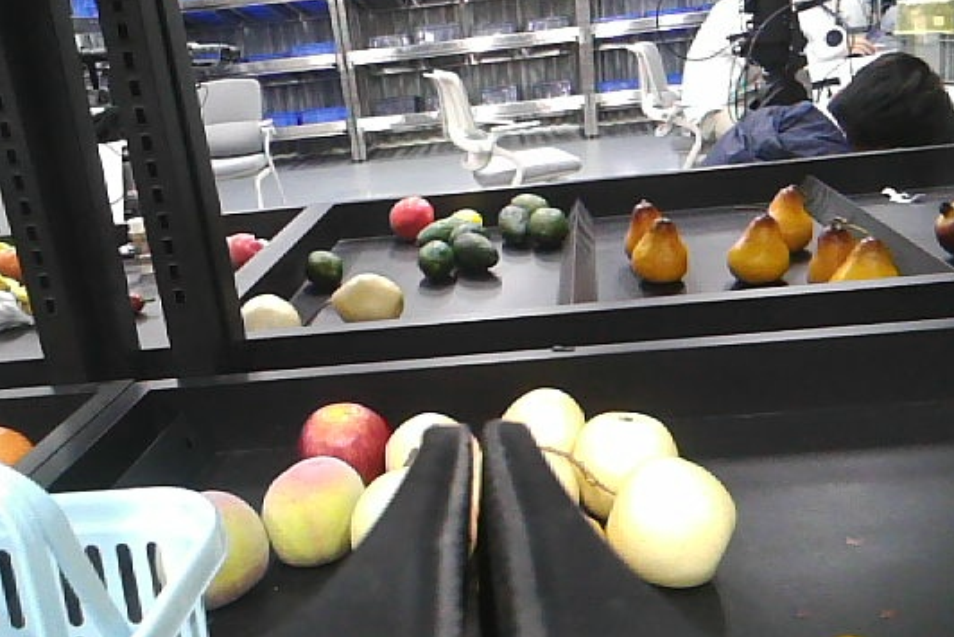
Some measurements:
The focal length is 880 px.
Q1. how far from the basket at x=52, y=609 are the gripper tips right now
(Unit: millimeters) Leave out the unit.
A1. 268

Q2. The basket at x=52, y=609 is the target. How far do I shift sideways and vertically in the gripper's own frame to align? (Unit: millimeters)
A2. left: 148; down: 159

